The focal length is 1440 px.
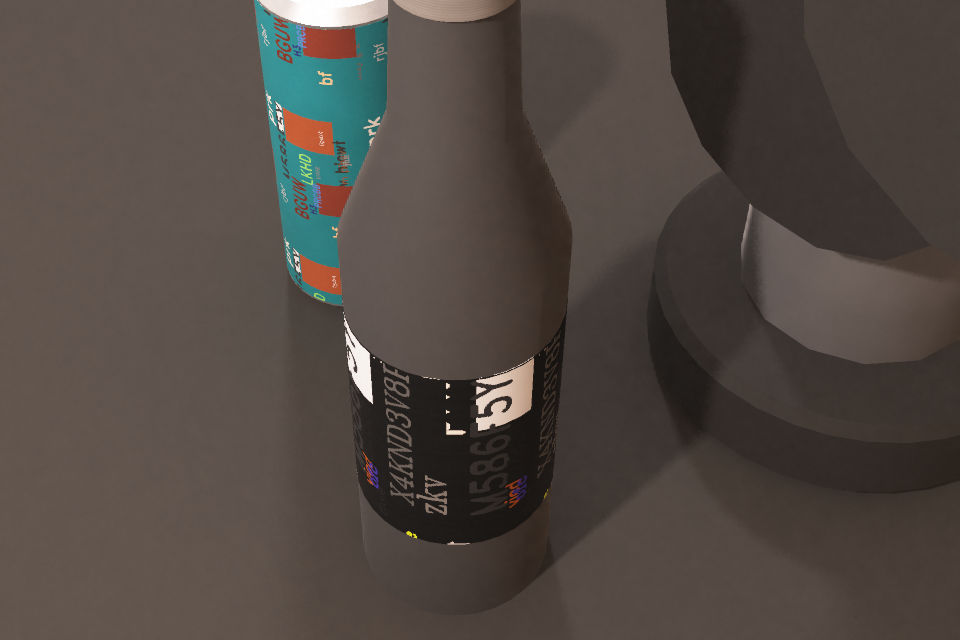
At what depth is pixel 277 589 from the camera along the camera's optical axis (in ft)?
1.495

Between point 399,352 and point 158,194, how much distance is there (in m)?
0.247

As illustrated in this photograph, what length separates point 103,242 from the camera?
55.8 centimetres

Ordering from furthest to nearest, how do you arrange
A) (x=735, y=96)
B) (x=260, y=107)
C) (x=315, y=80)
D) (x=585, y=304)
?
(x=260, y=107) > (x=585, y=304) > (x=315, y=80) > (x=735, y=96)

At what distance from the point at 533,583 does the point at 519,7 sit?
210mm

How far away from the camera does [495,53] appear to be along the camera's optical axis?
31.1 cm

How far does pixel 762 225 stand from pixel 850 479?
8.8cm

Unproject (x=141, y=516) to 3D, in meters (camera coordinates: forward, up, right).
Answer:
(0.474, -0.064, -0.111)

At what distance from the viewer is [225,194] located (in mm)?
577

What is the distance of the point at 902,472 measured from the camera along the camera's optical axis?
47.1 cm

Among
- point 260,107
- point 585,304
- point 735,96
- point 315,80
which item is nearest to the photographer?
point 735,96

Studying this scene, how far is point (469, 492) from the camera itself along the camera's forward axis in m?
0.402

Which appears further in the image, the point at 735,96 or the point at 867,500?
the point at 867,500

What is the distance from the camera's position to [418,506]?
1.342ft

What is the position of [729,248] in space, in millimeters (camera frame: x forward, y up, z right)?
(510, 25, 88)

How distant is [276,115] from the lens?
1.566ft

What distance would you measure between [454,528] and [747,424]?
4.58 inches

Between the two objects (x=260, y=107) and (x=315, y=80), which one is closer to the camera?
(x=315, y=80)

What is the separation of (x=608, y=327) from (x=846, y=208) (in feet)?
0.465

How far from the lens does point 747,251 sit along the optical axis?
1.604 ft

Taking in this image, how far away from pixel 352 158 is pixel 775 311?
15.0 centimetres

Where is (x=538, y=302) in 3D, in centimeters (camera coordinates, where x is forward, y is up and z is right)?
(35.6, 0.4, 1.4)
